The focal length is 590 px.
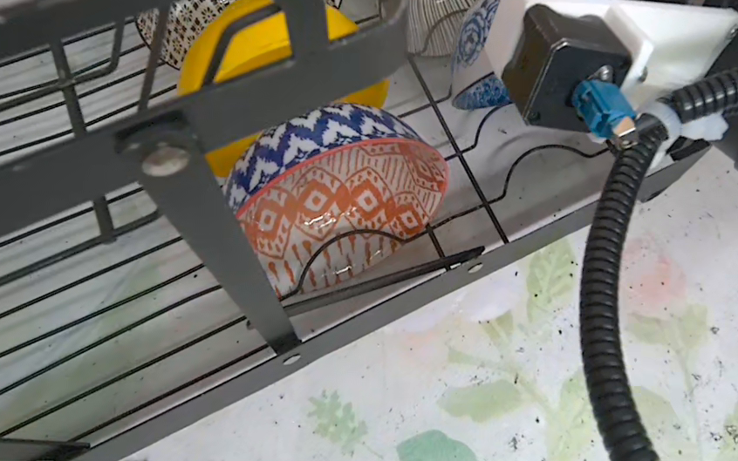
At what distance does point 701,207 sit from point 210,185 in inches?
13.34

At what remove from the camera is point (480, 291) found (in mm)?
349

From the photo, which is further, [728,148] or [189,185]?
[728,148]

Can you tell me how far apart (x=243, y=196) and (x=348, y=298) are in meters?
0.083

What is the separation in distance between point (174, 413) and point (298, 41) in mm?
222

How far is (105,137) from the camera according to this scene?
0.108 metres

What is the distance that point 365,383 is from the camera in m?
0.337

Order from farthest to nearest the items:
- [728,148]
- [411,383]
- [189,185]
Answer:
[411,383]
[728,148]
[189,185]

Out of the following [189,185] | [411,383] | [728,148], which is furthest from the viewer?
[411,383]

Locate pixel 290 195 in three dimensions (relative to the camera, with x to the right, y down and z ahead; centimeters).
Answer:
(-4.1, -2.0, 33.4)

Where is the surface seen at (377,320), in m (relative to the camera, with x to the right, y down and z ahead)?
(0.006, 0.040, 0.298)

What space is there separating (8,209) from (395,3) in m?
0.077

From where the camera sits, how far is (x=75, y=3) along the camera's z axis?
0.082 meters

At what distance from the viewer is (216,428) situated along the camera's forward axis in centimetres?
33.4

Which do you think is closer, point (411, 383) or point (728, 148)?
point (728, 148)

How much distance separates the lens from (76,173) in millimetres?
112

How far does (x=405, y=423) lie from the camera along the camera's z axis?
1.083 feet

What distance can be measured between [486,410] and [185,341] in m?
0.168

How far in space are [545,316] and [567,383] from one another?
37 mm

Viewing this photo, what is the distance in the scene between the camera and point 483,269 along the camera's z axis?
0.319 meters

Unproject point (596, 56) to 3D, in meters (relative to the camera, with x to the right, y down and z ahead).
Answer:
(0.072, -0.052, 0.173)

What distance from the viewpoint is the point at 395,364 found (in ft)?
1.114
